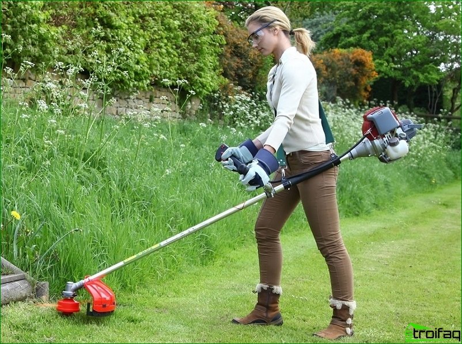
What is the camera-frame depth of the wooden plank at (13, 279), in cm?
391.4
